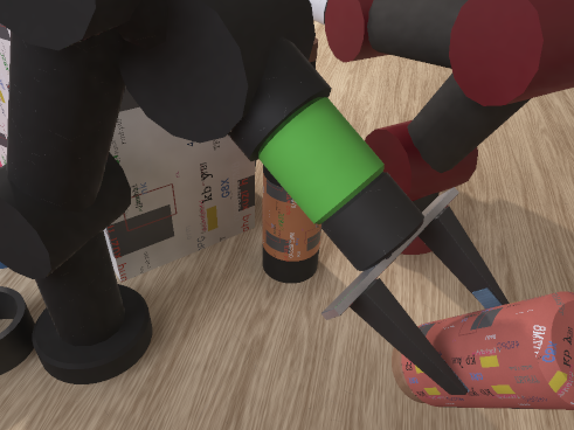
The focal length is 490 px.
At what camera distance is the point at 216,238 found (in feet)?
2.26

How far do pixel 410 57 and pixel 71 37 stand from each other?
1.648ft

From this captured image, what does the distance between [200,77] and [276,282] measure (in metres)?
0.39

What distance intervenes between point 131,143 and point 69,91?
9.04 inches

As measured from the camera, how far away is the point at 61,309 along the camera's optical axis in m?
0.47

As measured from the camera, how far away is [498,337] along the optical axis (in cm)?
27.1

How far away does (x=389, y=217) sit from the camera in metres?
0.29

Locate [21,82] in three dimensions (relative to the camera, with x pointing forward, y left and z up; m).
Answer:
(0.309, 0.165, 0.082)

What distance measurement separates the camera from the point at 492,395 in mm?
282

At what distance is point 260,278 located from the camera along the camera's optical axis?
0.64m

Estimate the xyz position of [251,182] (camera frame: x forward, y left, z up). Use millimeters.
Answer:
(672, 48, 44)

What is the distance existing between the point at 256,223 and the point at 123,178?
0.31 m

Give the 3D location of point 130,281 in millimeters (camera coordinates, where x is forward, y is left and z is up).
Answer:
(630, 203, -86)

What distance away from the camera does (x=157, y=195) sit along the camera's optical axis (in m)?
0.59

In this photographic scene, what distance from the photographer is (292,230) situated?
1.907 ft

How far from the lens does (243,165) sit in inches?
25.45

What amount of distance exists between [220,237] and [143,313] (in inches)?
7.12
